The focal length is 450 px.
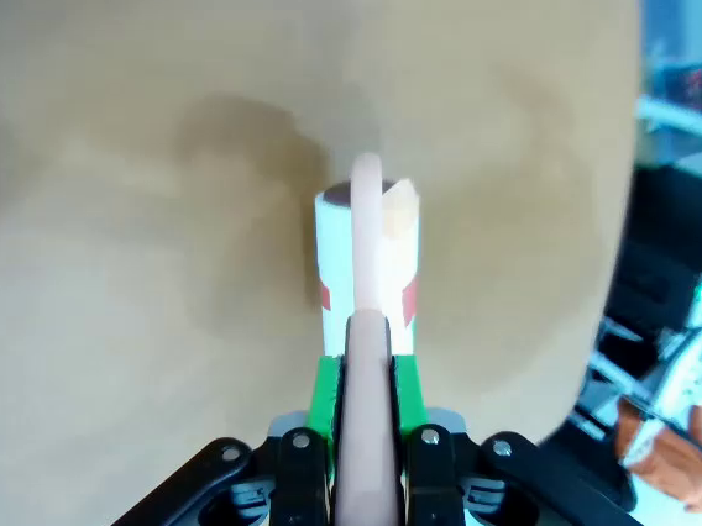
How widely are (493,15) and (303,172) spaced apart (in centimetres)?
16.4

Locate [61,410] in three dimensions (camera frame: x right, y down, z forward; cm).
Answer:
(-17.5, 8.8, 22.0)

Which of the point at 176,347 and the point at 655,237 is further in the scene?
the point at 655,237

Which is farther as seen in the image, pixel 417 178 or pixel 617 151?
pixel 617 151

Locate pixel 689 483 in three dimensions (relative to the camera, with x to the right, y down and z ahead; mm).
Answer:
(1344, 884, 1263)

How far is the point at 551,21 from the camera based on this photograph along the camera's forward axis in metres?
0.278

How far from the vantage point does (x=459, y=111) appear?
0.272m

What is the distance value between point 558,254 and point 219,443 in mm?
381

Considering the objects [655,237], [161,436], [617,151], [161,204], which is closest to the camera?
[161,204]

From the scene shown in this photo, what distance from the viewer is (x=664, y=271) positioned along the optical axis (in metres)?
1.152

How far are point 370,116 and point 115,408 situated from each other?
0.231 metres

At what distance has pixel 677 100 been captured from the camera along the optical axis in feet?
3.727

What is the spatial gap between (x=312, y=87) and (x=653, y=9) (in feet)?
6.680

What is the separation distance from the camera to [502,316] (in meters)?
0.389

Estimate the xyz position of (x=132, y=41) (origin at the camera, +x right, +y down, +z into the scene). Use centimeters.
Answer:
(-9.8, -9.9, 16.7)

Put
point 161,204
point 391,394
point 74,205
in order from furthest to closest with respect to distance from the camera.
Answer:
point 161,204, point 74,205, point 391,394

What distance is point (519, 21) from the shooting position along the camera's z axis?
26.4 cm

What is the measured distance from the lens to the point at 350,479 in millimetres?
102

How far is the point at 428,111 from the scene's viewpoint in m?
0.260

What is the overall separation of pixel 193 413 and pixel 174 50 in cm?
21.7

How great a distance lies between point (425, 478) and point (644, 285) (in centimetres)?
147.9

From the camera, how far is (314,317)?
28.5 cm
